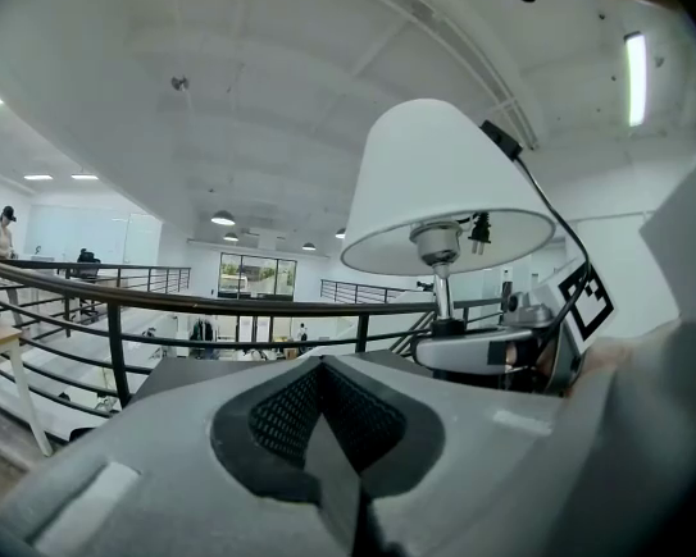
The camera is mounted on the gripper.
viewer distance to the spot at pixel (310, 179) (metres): 4.44
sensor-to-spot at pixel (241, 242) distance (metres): 5.99
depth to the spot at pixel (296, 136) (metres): 2.92
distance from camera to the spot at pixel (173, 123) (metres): 1.97
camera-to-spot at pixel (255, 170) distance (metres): 3.88
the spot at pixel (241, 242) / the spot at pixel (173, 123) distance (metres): 4.34
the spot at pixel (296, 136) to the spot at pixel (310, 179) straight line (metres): 1.53
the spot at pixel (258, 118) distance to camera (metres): 2.37
